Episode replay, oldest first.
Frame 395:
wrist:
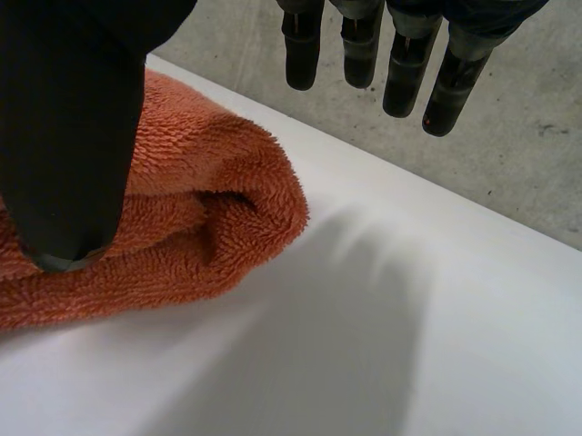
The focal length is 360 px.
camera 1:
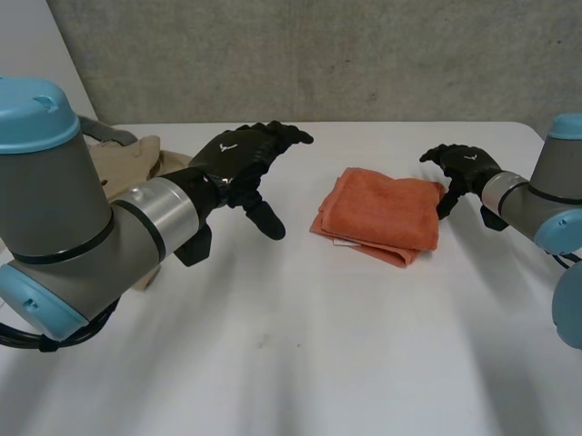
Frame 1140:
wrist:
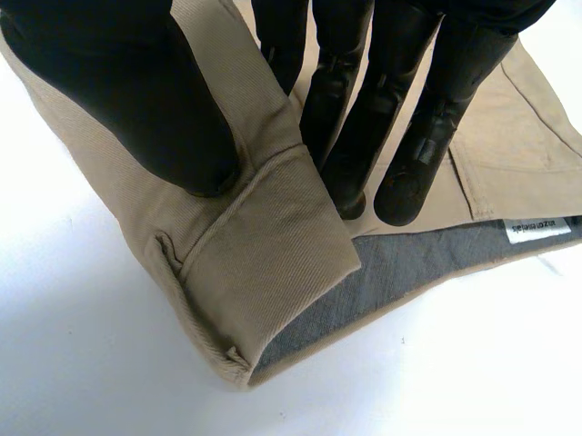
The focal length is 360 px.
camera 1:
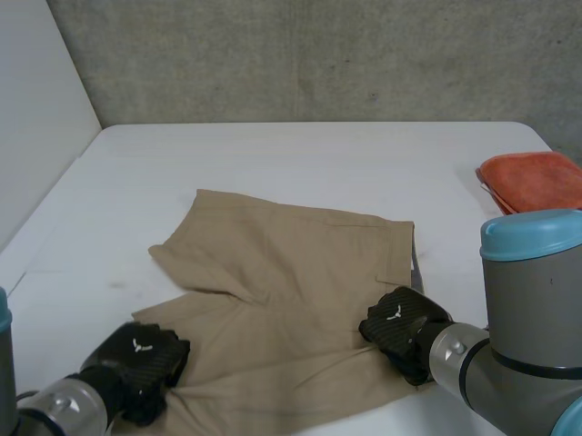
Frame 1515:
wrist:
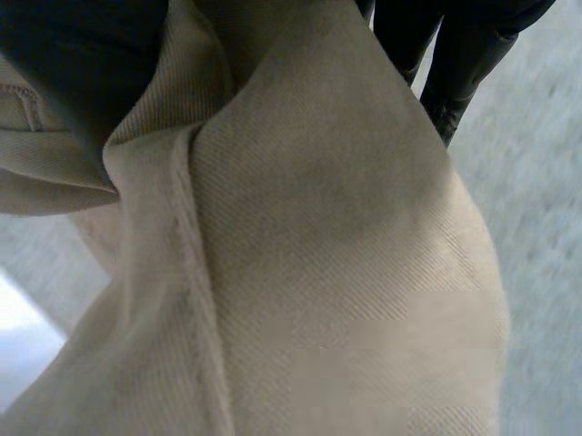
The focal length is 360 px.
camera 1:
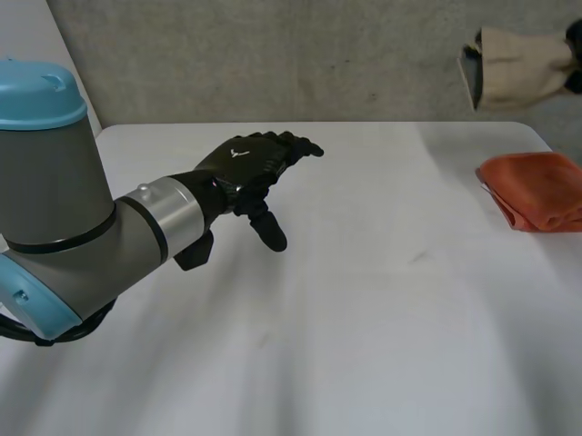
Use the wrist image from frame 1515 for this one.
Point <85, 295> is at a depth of 453 mm.
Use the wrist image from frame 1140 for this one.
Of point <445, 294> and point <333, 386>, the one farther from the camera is point <445, 294>.
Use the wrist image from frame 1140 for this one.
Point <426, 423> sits 160 mm from the camera.
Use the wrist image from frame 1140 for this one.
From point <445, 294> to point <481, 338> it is 30 mm.
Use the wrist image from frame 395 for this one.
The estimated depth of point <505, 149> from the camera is 415 mm.
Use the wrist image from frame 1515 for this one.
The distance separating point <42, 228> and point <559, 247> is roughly 673 mm.
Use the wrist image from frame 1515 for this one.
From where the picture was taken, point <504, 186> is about 469 mm away.
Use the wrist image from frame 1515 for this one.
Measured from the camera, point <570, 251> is 462 mm away.
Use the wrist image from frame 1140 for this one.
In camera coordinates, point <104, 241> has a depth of 144 mm.
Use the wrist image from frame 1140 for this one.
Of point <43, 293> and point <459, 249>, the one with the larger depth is point <459, 249>.
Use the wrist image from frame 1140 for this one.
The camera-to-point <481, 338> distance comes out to 189 mm.
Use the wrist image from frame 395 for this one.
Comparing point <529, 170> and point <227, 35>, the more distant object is point <227, 35>.
